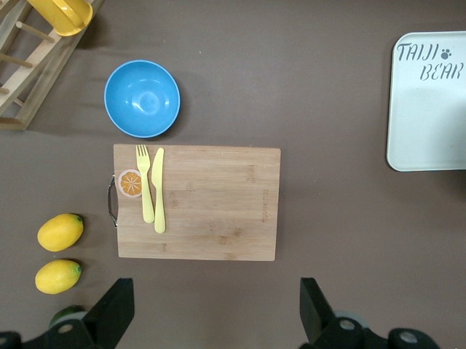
Question: Identify whether the orange at pixel (129,187) is left or right of the gripper in the image.
Answer: left

Question: What planar move lines the claw up with the yellow knife at pixel (157,166), no forward motion, in metres?
Answer: left: 0.143 / up: 0.049

Question: What's the remaining forward stroke to the yellow knife at pixel (157,166), in metres? Digits only.
Answer: 0.395

